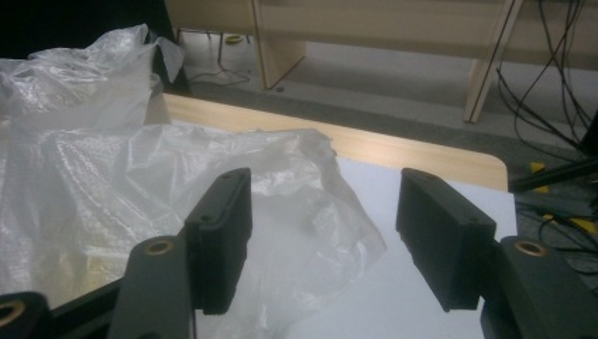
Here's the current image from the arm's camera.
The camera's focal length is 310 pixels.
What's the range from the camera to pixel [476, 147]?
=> roughly 1.44 metres
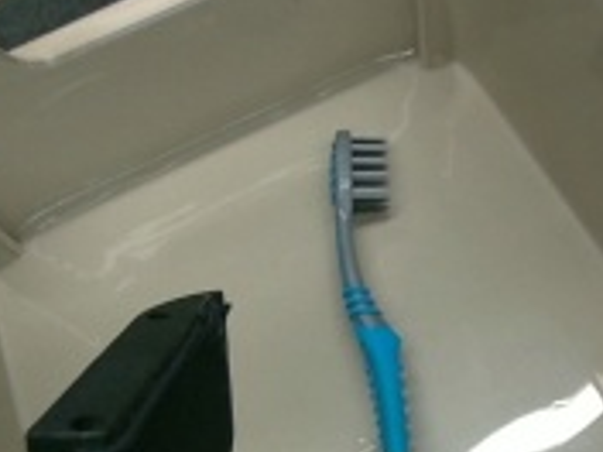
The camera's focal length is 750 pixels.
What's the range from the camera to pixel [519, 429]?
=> roughly 0.19 metres
